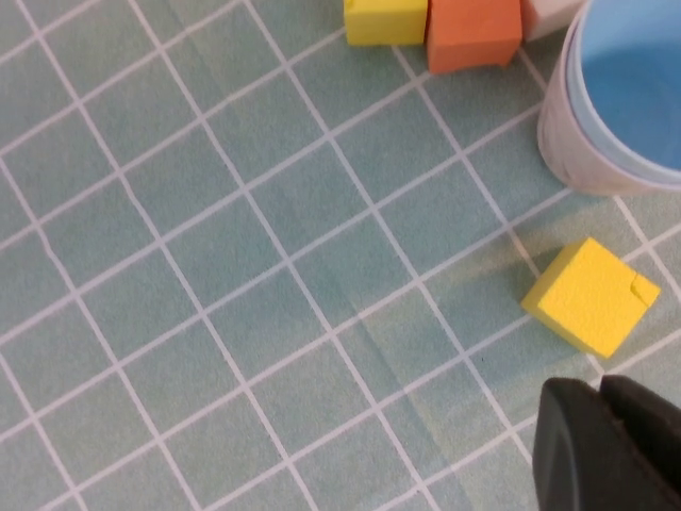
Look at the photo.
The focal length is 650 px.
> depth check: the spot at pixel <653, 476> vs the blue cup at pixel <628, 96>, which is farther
the blue cup at pixel <628, 96>
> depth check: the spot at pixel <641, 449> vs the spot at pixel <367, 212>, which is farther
the spot at pixel <367, 212>
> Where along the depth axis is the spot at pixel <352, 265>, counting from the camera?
31.2cm
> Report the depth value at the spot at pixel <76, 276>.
32.0cm
